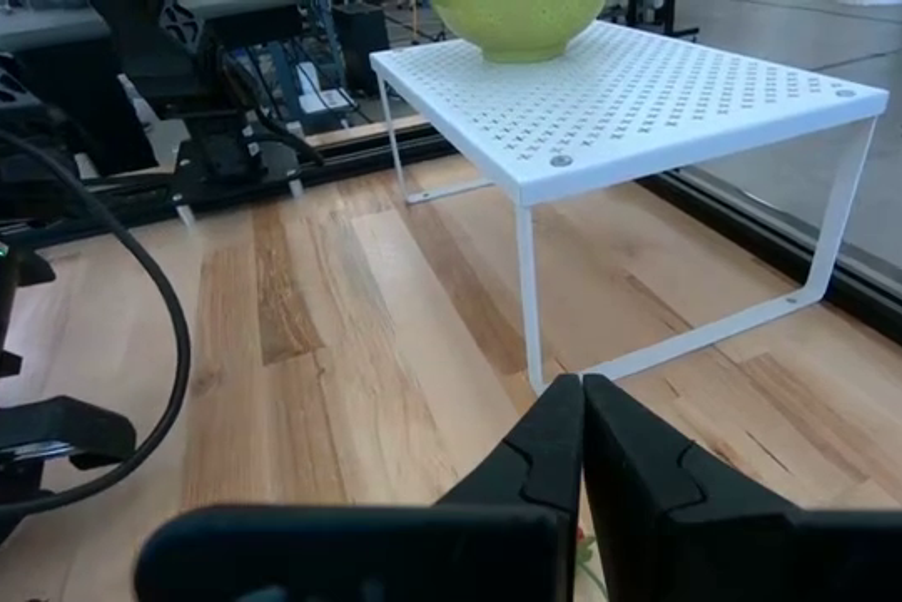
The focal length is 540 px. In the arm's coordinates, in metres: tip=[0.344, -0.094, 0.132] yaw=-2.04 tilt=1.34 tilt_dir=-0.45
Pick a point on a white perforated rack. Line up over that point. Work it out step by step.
White perforated rack: at (630, 91)
Going straight down, the gripper lands: below the image
Gap right in the image: about 0.048 m
Gap up in the image: about 0.255 m
Image right, in the arm's axes = (cos(yaw), sin(yaw)) = (cos(-2.04), sin(-2.04)) = (-0.452, -0.892)
Image up, in the arm's axes = (-sin(yaw), cos(yaw)) = (0.892, -0.452)
Move = gap right * image right + gap up * image up = 0.048 * (-0.452, -0.892) + 0.255 * (0.892, -0.452) = (0.206, -0.158) m
Target = tip + move = (0.344, -0.094) + (0.206, -0.158) = (0.550, -0.252) m
Distance to move = sqrt(0.206^2 + (-0.158)^2) = 0.260 m
Lined up to begin with (within 0.02 m)? 0.260 >= 0.02, so no
